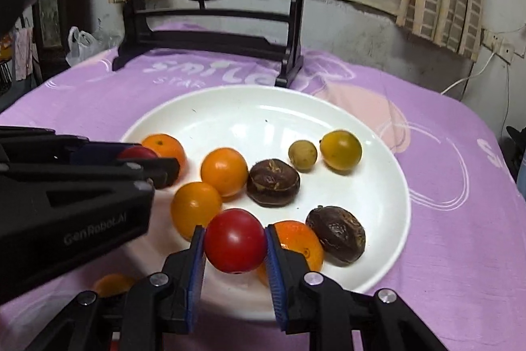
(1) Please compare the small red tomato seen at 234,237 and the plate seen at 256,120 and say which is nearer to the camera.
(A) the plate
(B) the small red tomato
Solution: (B)
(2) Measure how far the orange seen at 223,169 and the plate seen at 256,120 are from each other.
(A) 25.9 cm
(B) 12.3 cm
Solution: (B)
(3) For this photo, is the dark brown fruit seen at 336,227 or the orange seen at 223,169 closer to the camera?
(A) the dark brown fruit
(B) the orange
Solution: (A)
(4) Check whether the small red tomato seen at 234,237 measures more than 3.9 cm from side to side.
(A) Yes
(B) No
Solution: (B)
